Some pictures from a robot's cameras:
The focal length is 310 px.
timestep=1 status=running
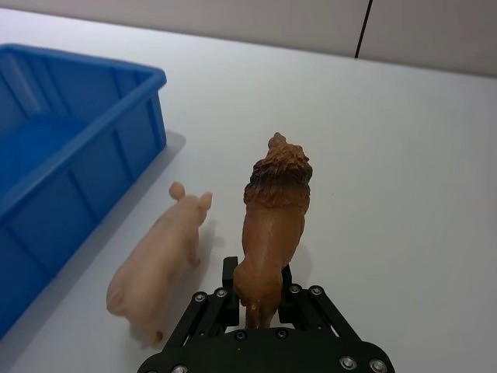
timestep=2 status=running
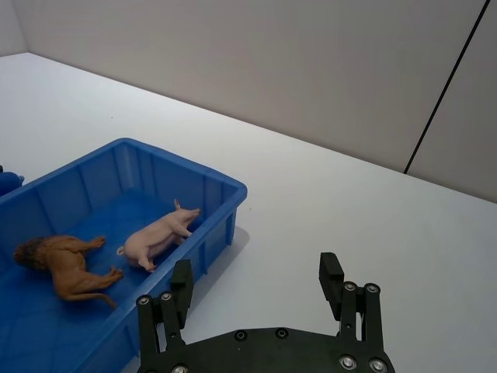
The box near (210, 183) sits 331 millimetres from the camera.
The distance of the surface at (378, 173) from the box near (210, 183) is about 297 millimetres.
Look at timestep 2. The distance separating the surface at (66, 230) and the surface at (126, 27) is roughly 479 millimetres.
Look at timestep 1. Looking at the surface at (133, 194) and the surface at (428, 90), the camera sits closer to the surface at (133, 194).
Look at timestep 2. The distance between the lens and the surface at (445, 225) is 405 millimetres.
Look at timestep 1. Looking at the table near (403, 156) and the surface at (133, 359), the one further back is the table near (403, 156).
